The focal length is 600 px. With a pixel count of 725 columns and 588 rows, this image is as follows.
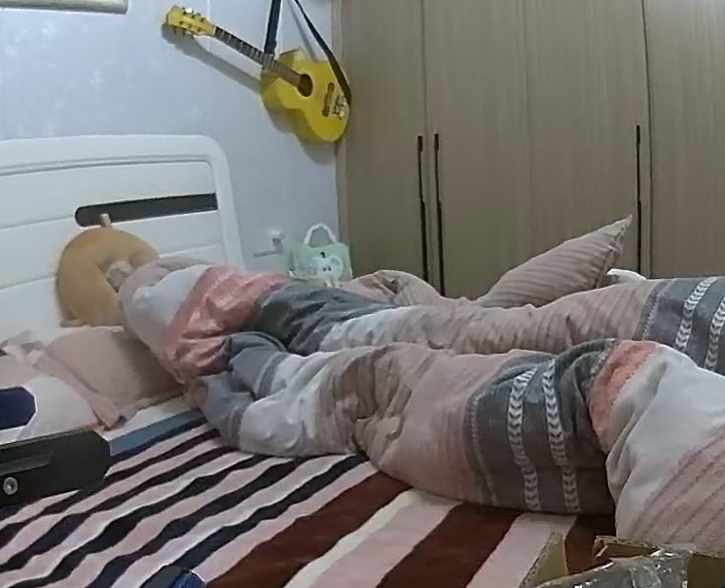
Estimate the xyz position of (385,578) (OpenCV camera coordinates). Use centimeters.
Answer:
(1.6, 25.1, 48.9)

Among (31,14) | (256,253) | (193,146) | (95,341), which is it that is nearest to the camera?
(95,341)

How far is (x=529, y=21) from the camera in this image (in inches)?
80.75

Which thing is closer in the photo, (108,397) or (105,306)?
(108,397)

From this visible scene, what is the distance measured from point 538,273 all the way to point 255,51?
154.8cm

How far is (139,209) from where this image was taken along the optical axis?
1.607 meters

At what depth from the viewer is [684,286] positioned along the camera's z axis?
0.664 meters

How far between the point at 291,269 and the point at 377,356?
153.8 centimetres

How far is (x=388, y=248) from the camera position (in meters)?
2.521

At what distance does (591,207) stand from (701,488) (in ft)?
6.072

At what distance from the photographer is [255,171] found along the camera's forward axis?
7.152 feet

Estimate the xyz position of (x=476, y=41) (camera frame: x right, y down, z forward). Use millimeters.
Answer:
(404, -1005, 2175)

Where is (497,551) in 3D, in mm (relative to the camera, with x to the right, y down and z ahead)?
(124, 240, 514)

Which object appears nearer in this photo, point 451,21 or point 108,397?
point 108,397

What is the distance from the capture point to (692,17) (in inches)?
68.06

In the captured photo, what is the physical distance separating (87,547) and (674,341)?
2.373ft

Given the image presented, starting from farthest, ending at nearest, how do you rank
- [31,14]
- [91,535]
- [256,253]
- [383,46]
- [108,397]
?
[383,46] → [256,253] → [31,14] → [108,397] → [91,535]

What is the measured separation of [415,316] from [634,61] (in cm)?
156.3

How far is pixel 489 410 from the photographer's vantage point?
0.587 metres

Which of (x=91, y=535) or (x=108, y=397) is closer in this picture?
(x=91, y=535)

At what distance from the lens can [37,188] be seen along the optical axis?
133.2 cm

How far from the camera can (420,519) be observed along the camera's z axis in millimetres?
609

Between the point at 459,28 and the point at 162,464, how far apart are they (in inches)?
78.92
